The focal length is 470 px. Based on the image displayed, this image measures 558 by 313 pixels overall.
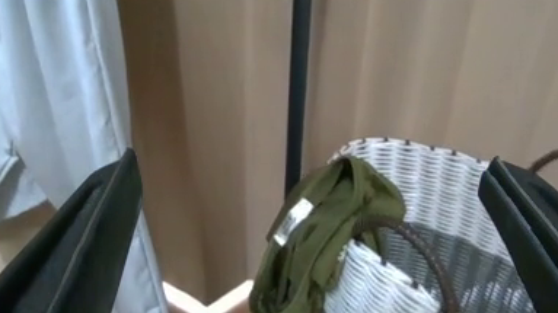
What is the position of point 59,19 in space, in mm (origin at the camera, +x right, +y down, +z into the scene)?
(-202, -125, 450)

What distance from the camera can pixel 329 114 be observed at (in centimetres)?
83.4

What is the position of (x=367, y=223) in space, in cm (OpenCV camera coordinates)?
(9.5, 7.2, 50.5)

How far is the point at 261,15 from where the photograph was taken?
2.571 ft

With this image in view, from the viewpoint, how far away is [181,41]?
0.78 metres

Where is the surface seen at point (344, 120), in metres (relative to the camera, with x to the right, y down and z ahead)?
(0.114, -0.062, 0.837)

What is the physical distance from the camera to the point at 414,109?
0.83 meters

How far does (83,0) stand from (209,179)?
50.2 cm

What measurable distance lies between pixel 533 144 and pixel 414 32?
315 millimetres

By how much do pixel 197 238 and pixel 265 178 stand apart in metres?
0.19

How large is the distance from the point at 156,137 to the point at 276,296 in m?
0.40

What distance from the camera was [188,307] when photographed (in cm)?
98.7

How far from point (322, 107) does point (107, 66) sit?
434 mm

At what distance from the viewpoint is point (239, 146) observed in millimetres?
892

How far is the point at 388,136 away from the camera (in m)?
0.85

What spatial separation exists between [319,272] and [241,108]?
416 mm

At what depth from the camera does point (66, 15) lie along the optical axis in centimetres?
44.7

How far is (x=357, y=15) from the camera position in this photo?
77.8cm
